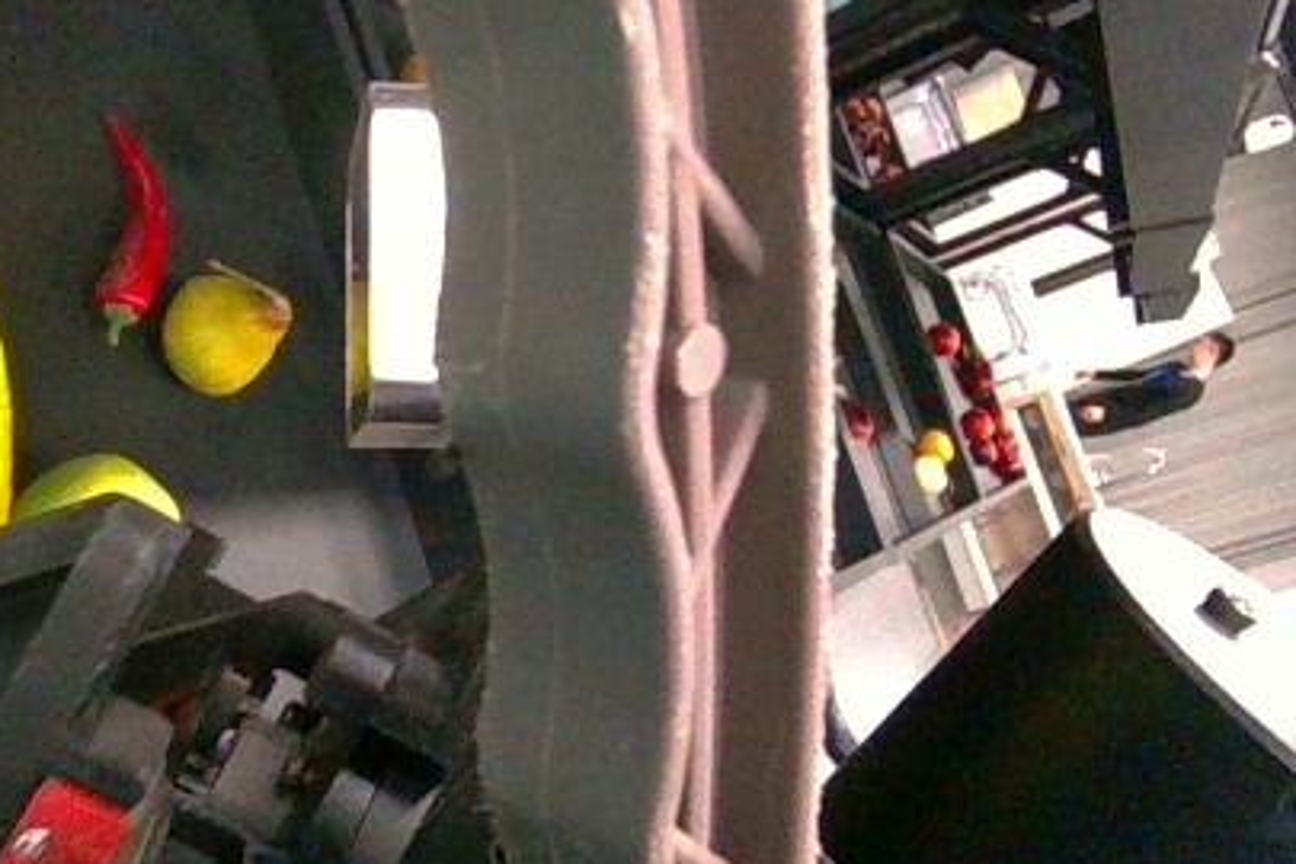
Operator: Does the right side of the frame lie nearer to the red chili located at <148, 232> than the left side does?
Robot: No.
Operator: To reach the red chili located at <148, 232> from the image centre, should the gripper move away from or towards the image's right edge?
Robot: Away from.
